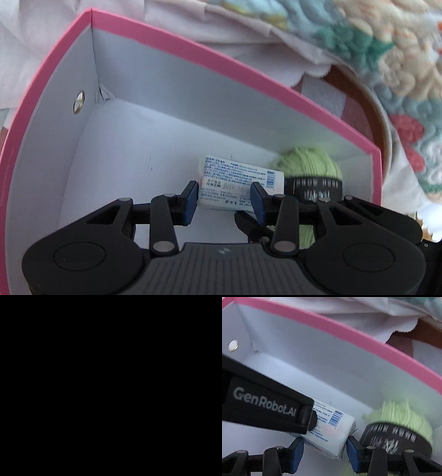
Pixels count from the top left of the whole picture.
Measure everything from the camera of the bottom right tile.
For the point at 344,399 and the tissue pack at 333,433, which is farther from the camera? point at 344,399
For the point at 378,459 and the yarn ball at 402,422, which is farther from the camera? yarn ball at 402,422
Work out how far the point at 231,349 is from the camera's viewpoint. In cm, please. 20.4
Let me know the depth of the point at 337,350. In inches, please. 6.1
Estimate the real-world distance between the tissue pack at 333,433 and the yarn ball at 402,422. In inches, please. 2.4
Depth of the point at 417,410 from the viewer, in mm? 150
